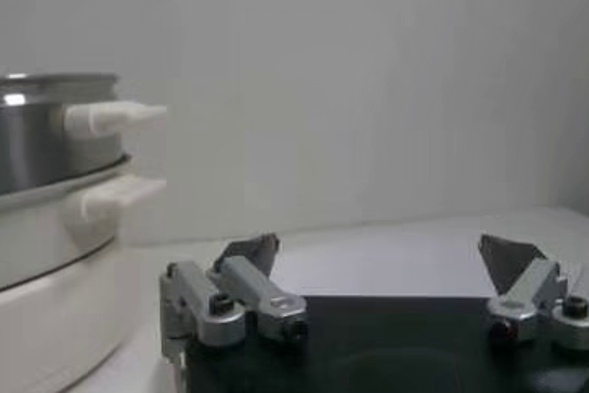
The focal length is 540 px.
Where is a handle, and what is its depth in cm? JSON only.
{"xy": [93, 119], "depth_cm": 37.0}
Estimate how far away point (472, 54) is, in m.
0.725
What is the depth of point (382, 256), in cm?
60.1
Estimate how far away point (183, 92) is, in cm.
70.0
